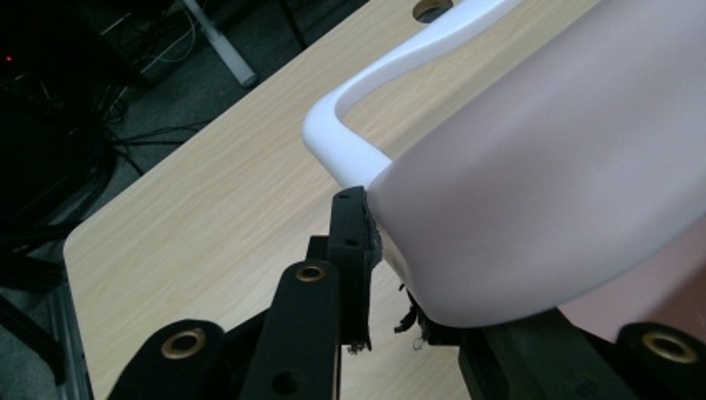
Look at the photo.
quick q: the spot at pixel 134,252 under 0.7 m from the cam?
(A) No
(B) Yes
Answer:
B
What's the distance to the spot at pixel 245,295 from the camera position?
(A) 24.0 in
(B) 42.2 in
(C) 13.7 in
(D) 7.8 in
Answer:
C
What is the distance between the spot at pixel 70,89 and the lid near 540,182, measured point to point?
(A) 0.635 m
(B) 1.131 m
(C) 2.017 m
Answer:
C
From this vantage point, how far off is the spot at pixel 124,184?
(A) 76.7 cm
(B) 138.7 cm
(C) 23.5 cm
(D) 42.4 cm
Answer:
B
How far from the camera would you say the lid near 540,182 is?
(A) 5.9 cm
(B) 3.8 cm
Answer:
A
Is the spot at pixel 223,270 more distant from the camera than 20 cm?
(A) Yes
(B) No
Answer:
A
